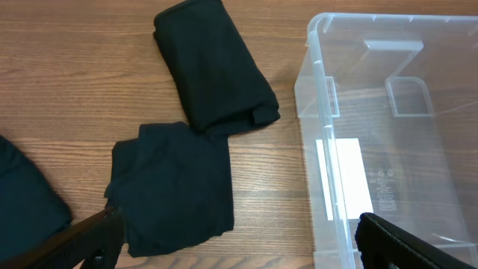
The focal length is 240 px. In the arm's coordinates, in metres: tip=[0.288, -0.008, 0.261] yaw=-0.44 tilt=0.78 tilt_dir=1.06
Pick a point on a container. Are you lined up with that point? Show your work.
Container: pixel (387, 81)
Spot straight below the gripper: (225, 218)
Gap right in the picture ≈ 0.281 m
Gap up in the picture ≈ 0.231 m
Picture right, in the arm's axes = (cos(yaw), sin(yaw)) = (cos(-0.44), sin(-0.44)) = (0.905, -0.426)
Picture up, in the arm's axes = (-sin(yaw), cos(yaw)) = (0.426, 0.905)
Move = gap right × picture right + gap up × picture up = 0.281 × (0.905, -0.426) + 0.231 × (0.426, 0.905) = (0.353, 0.089) m
Goal = tip + move = (0.288, -0.008) + (0.353, 0.089) = (0.641, 0.081) m
Distance to move = √(0.353² + 0.089²) = 0.364 m
Lined up (within 0.02 m)? 0.364 ≥ 0.02, so no
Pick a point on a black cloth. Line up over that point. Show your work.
Black cloth: pixel (169, 187)
Spot straight below the gripper: (225, 218)
Gap right in the picture ≈ -0.075 m
Gap up in the picture ≈ 0.037 m
Picture right, in the arm's axes = (cos(yaw), sin(yaw)) = (cos(-0.44), sin(-0.44)) = (0.905, -0.426)
Picture up, in the arm's axes = (-sin(yaw), cos(yaw)) = (0.426, 0.905)
Move = gap right × picture right + gap up × picture up = -0.075 × (0.905, -0.426) + 0.037 × (0.426, 0.905) = (-0.052, 0.065) m
Goal = tip + move = (0.288, -0.008) + (-0.052, 0.065) = (0.236, 0.057) m
Distance to move = √((-0.052)² + 0.065²) = 0.083 m
Already lined up (within 0.02 m)? 0.083 ≥ 0.02, so no
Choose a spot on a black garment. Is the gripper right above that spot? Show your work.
Black garment: pixel (229, 103)
Spot straight below the gripper: (225, 218)
Gap right in the picture ≈ 0.001 m
Gap up in the picture ≈ 0.151 m
Picture right, in the arm's axes = (cos(yaw), sin(yaw)) = (cos(-0.44), sin(-0.44)) = (0.905, -0.426)
Picture up, in the arm's axes = (-sin(yaw), cos(yaw)) = (0.426, 0.905)
Move = gap right × picture right + gap up × picture up = 0.001 × (0.905, -0.426) + 0.151 × (0.426, 0.905) = (0.065, 0.136) m
Goal = tip + move = (0.288, -0.008) + (0.065, 0.136) = (0.353, 0.128) m
Distance to move = √(0.065² + 0.136²) = 0.151 m
Lined up (within 0.02 m)? 0.151 ≥ 0.02, so no
